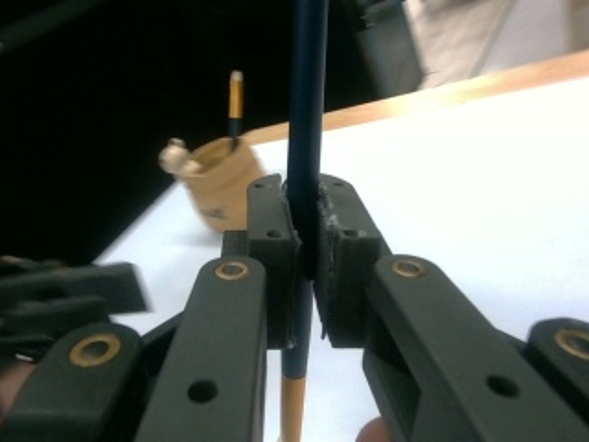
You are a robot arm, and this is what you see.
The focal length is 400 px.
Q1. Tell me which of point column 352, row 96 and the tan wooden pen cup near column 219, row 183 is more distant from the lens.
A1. point column 352, row 96

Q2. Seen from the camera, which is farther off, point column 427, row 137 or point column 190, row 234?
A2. point column 190, row 234

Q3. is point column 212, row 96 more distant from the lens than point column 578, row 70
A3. yep

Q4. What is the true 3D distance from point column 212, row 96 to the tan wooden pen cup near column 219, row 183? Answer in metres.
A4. 1.065

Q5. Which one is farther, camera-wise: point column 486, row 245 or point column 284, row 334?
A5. point column 486, row 245

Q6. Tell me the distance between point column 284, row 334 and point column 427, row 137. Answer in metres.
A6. 0.337

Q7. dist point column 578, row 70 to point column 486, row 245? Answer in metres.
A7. 0.256

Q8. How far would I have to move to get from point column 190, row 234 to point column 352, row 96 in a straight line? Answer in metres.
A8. 1.275

